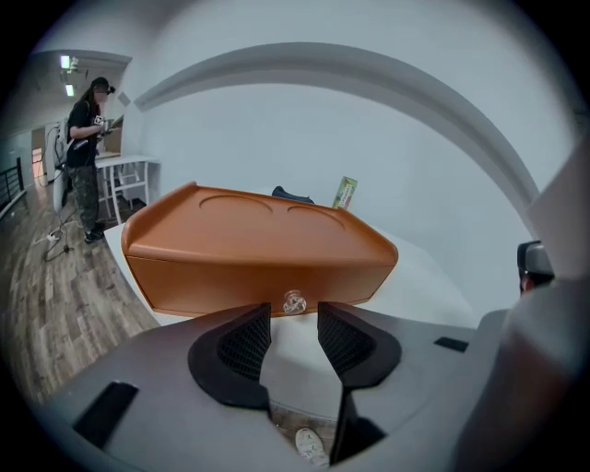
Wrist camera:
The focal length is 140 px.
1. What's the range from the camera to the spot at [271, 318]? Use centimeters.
13 centimeters
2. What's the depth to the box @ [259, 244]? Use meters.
0.10 meters
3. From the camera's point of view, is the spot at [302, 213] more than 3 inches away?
yep
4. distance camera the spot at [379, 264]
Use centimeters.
13 centimeters
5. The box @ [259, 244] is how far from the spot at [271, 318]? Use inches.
3 inches
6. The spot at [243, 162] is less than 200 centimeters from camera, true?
yep
